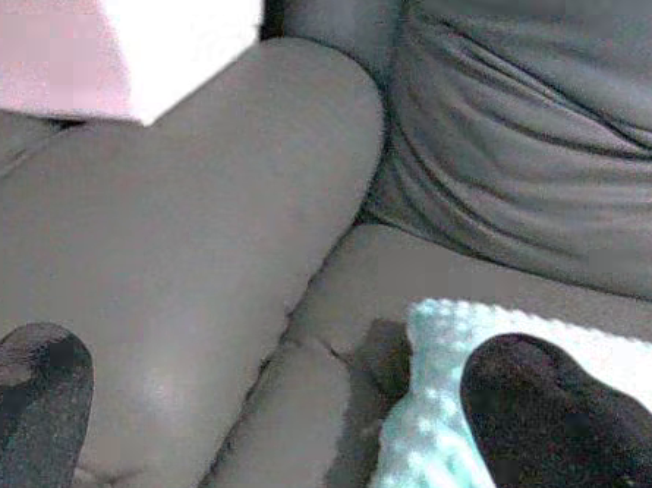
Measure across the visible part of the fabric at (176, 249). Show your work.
Physical size ≈ 23.5 cm
Opposite edges: (47, 147), (282, 332)
Apparent size = √((282 - 47)² + (332 - 147)²) = 299 px
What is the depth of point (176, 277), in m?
0.383
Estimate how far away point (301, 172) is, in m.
0.525
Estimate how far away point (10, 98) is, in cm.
49.9
